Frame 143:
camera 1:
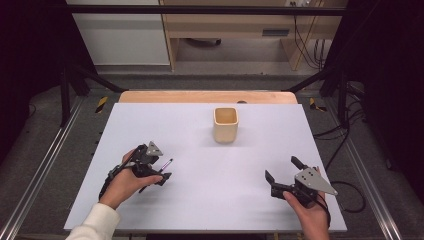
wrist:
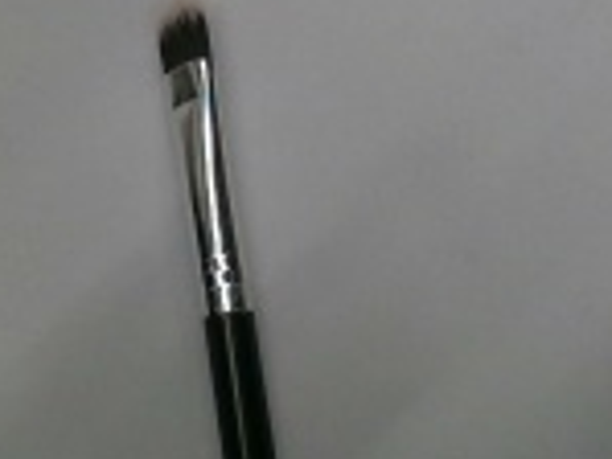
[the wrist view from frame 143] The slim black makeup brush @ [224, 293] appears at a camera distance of 5 in.
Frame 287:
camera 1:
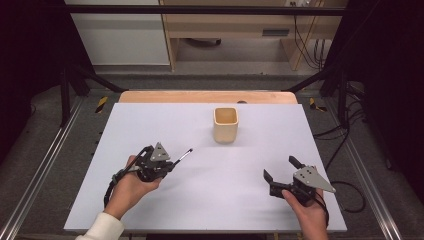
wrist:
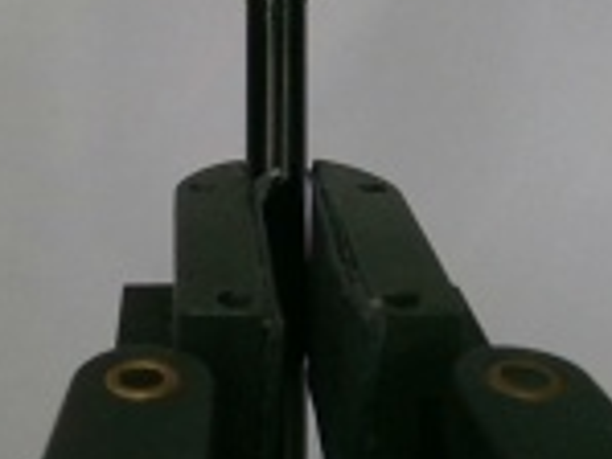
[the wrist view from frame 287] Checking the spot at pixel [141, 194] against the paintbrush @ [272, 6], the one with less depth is the paintbrush @ [272, 6].
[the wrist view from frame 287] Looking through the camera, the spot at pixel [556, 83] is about 7 in away.
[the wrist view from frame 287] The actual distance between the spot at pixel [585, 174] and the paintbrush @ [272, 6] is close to 4 in.
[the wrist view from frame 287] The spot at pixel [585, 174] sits 7 in from the camera.
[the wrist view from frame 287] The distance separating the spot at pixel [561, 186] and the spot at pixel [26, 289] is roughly 4 in.
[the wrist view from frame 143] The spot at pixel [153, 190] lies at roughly 6 in from the camera.
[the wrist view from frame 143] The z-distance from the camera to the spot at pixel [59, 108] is 6 in.
